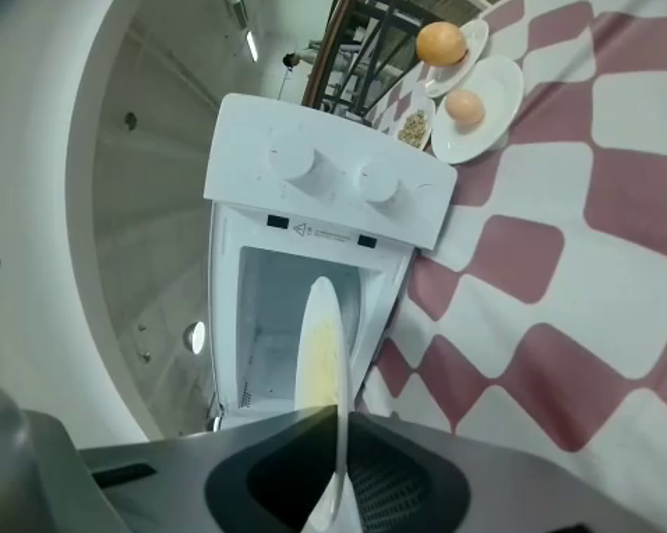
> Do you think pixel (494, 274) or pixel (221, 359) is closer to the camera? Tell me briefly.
Looks like pixel (494, 274).
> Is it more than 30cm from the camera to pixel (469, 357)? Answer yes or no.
no
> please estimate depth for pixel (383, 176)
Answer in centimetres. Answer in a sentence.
It's 18.3cm away.
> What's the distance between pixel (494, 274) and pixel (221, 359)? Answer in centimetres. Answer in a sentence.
It comes to 33.7cm.
